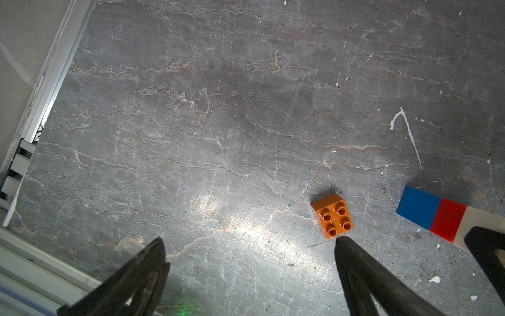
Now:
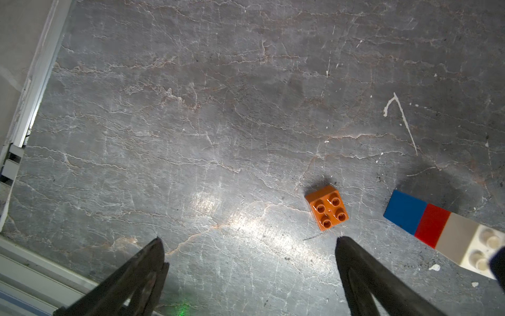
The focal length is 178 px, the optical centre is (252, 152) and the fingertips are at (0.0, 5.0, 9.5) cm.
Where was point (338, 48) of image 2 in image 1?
[348, 62]
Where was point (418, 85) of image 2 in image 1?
[424, 101]
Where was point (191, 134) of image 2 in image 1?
[202, 138]
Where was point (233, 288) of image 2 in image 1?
[236, 292]
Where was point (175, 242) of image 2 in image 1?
[181, 244]
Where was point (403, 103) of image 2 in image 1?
[409, 117]
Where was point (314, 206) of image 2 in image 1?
[321, 214]
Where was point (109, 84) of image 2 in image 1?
[124, 86]
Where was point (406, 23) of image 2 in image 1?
[414, 41]
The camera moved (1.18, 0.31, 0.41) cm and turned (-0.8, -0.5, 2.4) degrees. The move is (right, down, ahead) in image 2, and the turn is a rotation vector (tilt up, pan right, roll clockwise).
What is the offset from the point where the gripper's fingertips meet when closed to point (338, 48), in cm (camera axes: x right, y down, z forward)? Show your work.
Same point in image 1: (348, 62)
Lens distortion: small
Corrected for the turn = (348, 62) rotated by (0.8, 0.5, -2.4) degrees = (347, 54)
Parallax in x = 347 − 338 = 9 px, too small to triangulate
Depth ≈ 18.7 cm
Right of the camera ≈ 9.0 cm
Down from the camera ≈ -10.2 cm
From the fingertips = (right, down, depth) − fingertips = (9.0, -10.2, 18.7) − (0.0, 5.0, 9.5) = (9.0, -15.2, 9.2) cm
Is that point where the fingertips would close? no
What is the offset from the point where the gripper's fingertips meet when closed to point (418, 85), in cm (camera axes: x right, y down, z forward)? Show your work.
Same point in image 1: (424, 101)
Lens distortion: small
Corrected for the turn = (424, 101) rotated by (0.8, 0.5, -2.4) degrees = (425, 91)
Parallax in x = 425 − 418 = 7 px, too small to triangulate
Depth ≈ 18.9 cm
Right of the camera ≈ 17.7 cm
Down from the camera ≈ -6.6 cm
From the fingertips = (right, down, depth) − fingertips = (17.7, -6.6, 18.9) − (0.0, 5.0, 9.5) = (17.7, -11.6, 9.4) cm
Is that point where the fingertips would close? no
